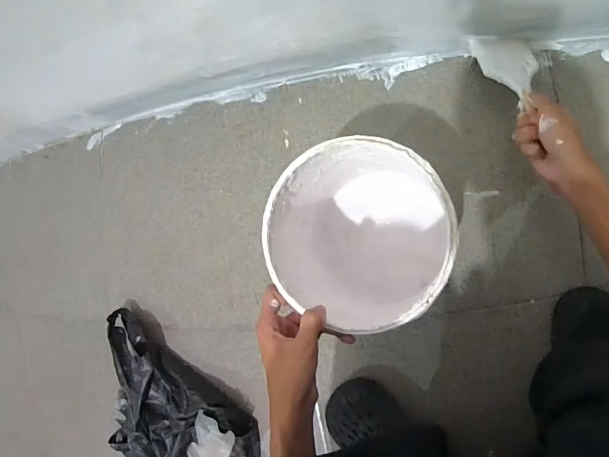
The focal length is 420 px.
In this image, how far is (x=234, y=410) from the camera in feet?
1.943

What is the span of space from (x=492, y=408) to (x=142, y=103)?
0.727 meters

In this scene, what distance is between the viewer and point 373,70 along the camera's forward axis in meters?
0.569

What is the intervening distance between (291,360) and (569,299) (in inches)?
14.58

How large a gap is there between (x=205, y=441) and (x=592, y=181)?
599mm

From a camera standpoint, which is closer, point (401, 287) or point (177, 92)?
point (401, 287)

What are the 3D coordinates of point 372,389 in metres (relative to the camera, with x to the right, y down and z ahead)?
(0.081, 0.221, 0.534)

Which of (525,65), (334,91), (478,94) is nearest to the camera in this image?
(525,65)

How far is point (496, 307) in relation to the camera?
0.507m

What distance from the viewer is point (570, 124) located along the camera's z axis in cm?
34.4

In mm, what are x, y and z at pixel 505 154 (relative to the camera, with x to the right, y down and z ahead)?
(268, -97, 506)

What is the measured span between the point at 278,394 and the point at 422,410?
0.861 ft

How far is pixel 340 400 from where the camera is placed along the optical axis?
0.538 metres

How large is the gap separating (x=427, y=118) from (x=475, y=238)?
179 millimetres

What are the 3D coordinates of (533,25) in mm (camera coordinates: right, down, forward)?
(287, -262, 431)

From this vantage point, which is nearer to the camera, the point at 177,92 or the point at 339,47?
the point at 339,47

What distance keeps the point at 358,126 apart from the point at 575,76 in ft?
1.075

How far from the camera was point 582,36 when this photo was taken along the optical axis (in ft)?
1.517

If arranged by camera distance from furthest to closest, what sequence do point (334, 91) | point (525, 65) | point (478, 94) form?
point (334, 91), point (478, 94), point (525, 65)

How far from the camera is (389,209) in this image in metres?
0.557

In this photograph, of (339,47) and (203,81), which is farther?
(203,81)

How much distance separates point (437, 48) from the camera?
1.726 feet

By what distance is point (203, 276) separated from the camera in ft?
2.151
